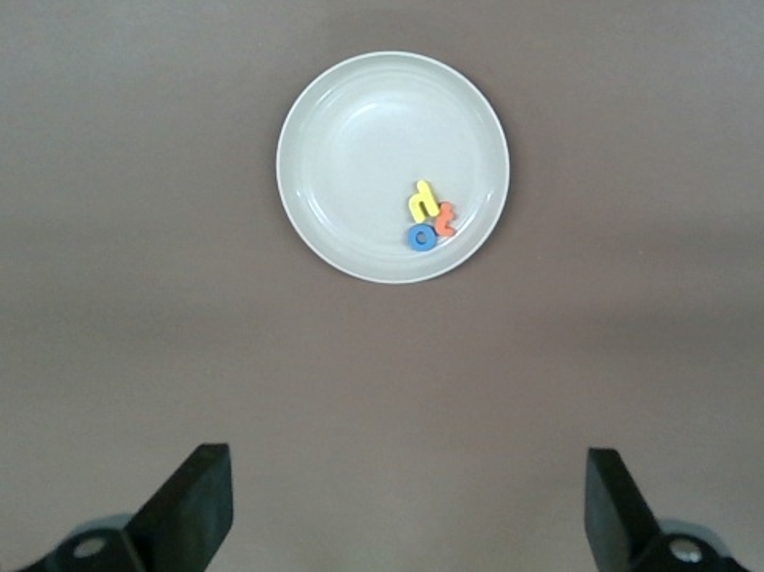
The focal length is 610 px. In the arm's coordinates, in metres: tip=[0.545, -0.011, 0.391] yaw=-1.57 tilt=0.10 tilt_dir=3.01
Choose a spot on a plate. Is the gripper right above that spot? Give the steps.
Plate: at (385, 122)
Where the gripper would land: (442, 218)
Gap right in the image ~ -0.049 m
Gap up in the image ~ 0.084 m
Image right, in the arm's axes = (cos(yaw), sin(yaw)) = (cos(-1.57), sin(-1.57)) = (0.001, -1.000)
Image up, in the arm's axes = (-sin(yaw), cos(yaw)) = (1.000, 0.001)
Move = gap right * image right + gap up * image up = -0.049 * (0.001, -1.000) + 0.084 * (1.000, 0.001) = (0.084, 0.049) m
New position = tip + move = (0.545, -0.011) + (0.084, 0.049) = (0.629, 0.038) m
Length of the move = sqrt(0.084**2 + 0.049**2) = 0.097 m
Lined up (within 0.02 m)? 0.097 >= 0.02, so no
